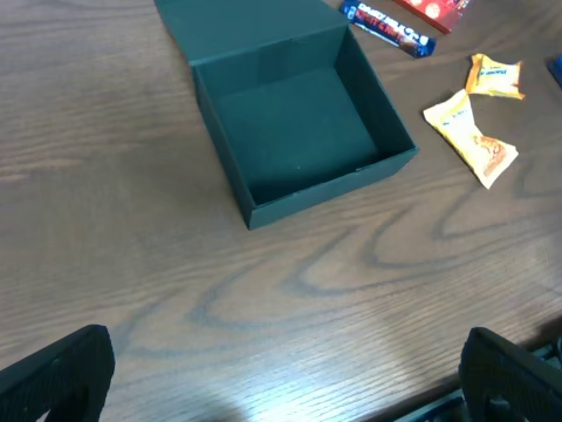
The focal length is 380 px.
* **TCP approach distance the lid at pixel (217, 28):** 16.9 in
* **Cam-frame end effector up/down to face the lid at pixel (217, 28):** up
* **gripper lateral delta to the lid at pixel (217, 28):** 3.1 in to the left
